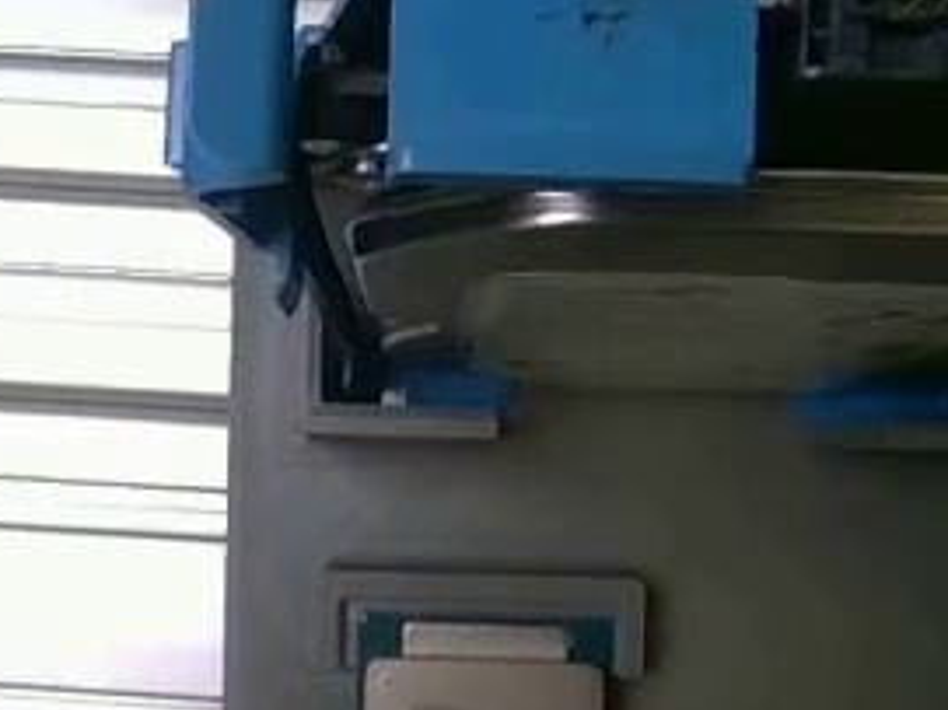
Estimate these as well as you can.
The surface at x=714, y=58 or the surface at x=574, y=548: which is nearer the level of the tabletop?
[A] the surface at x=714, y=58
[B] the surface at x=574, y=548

[B] the surface at x=574, y=548

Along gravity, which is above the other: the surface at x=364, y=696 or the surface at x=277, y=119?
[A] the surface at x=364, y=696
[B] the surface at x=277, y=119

[B] the surface at x=277, y=119

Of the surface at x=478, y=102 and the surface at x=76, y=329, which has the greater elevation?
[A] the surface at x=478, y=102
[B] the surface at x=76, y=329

[A] the surface at x=478, y=102

